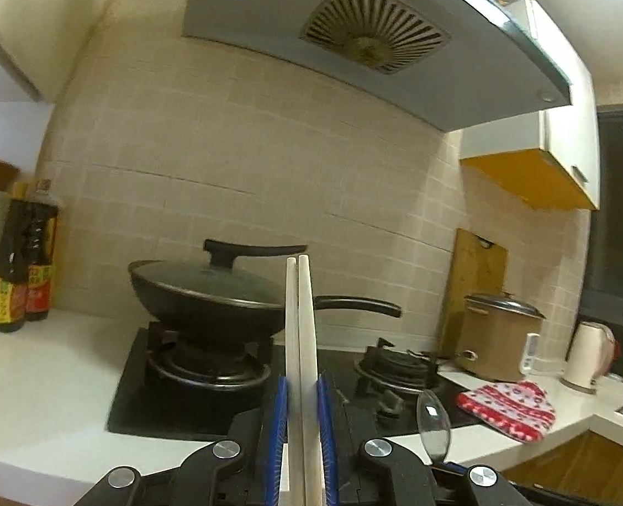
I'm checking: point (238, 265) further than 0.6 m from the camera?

yes

